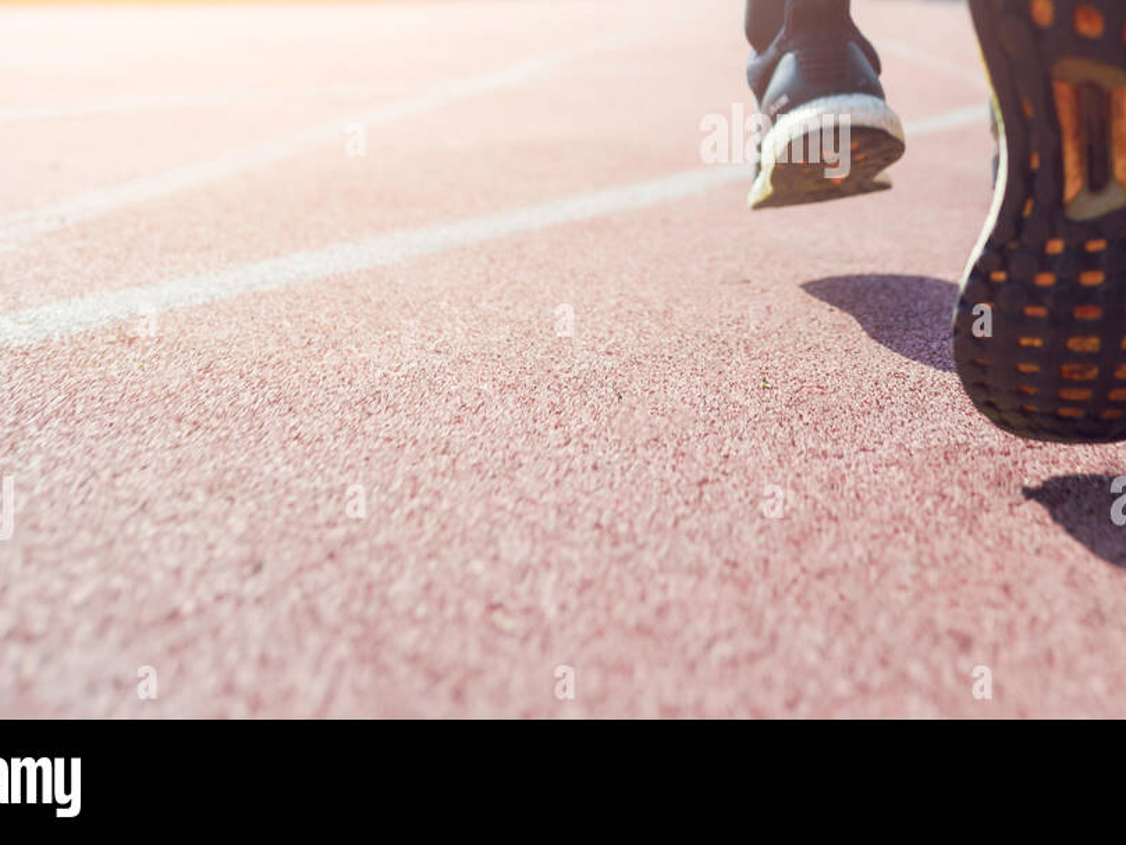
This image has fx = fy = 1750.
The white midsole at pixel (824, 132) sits one hundred four centimetres from the camera.
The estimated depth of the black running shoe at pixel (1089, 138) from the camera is ninety-five centimetres.
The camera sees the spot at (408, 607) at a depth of ninety-three centimetres.
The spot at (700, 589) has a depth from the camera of ninety-four centimetres.
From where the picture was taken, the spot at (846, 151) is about one hundred four centimetres away.
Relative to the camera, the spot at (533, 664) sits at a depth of ninety-two centimetres.
